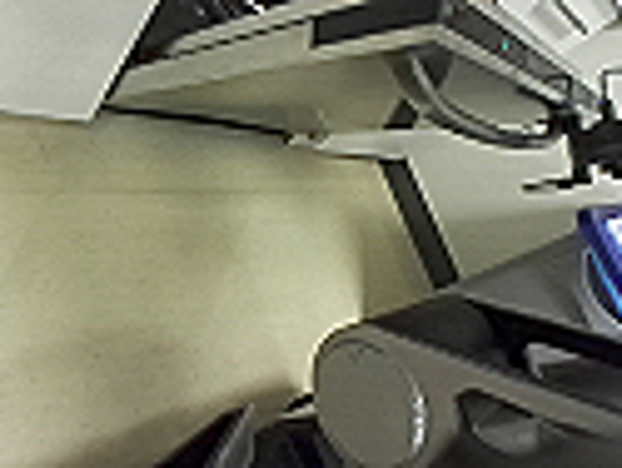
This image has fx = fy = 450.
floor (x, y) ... x=77, y=271
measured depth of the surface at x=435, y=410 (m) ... 0.346
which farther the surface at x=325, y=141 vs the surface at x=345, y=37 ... surface at x=325, y=141
